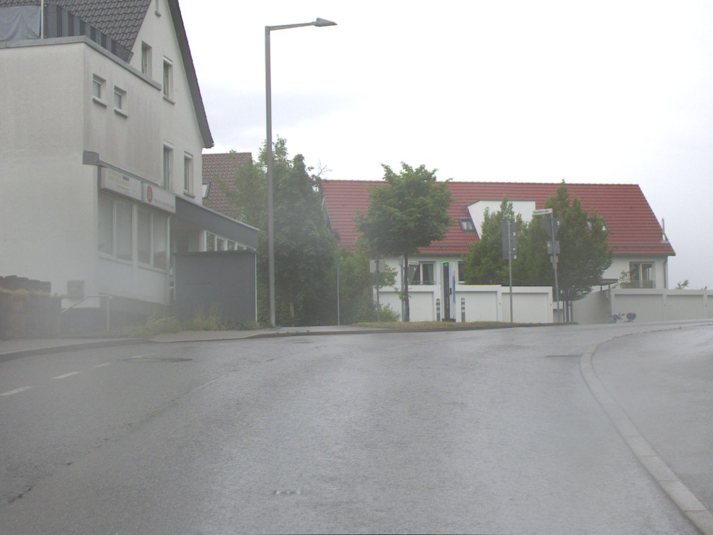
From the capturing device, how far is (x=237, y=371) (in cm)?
1754

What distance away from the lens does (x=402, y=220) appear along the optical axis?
44.3 m

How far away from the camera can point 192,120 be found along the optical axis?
48.0 meters

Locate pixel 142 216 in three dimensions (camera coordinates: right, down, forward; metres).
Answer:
(-5.39, -1.28, 38.57)

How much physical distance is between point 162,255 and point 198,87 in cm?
1056

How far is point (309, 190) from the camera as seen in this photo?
61.8 m

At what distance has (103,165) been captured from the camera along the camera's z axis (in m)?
36.0

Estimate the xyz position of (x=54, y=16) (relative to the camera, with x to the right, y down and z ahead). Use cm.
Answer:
(-739, -610, 3742)

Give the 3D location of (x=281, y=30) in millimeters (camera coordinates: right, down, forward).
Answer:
(-2013, -6324, 41054)

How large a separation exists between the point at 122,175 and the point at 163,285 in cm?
432

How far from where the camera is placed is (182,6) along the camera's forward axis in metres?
47.3

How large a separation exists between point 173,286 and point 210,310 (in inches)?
155

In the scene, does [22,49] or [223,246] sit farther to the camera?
[223,246]

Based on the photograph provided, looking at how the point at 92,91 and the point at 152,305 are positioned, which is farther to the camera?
the point at 152,305

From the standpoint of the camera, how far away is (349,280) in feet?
213

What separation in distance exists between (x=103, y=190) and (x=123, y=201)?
1.33 m

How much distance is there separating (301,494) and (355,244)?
211 ft

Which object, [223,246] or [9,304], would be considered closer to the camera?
[9,304]

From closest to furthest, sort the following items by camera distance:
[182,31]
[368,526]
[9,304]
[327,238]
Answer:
[368,526] < [9,304] < [182,31] < [327,238]

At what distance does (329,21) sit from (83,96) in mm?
7674

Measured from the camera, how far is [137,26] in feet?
144

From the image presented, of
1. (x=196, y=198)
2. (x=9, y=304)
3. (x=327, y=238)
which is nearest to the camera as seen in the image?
(x=9, y=304)

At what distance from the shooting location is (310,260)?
61.5m
